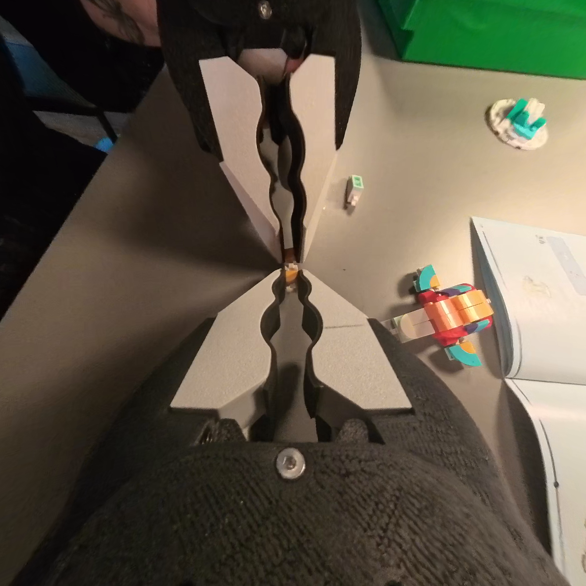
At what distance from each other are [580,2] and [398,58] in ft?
0.52

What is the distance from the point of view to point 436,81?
0.849ft

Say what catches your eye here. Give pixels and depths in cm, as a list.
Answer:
- green box (494,28): 23.9 cm

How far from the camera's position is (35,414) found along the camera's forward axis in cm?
11.8

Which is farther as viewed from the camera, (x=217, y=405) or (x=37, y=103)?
(x=37, y=103)

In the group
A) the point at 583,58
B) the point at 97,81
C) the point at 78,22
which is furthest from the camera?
the point at 583,58

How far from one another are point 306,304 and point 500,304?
0.516ft

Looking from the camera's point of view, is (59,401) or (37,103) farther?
(37,103)

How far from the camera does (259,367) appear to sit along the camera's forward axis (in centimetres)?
7.5

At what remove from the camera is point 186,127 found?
18.9cm

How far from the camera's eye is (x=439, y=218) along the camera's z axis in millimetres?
199

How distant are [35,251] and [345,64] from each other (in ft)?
0.67

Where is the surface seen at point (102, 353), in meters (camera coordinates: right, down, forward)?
(-0.101, 0.032, 0.131)

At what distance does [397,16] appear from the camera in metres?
0.23

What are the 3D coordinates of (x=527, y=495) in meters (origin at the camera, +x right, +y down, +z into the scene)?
(0.135, 0.116, 0.141)

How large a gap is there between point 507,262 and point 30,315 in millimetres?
310

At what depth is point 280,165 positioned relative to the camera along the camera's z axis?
19.1cm

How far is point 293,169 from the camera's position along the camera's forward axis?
13.9 centimetres
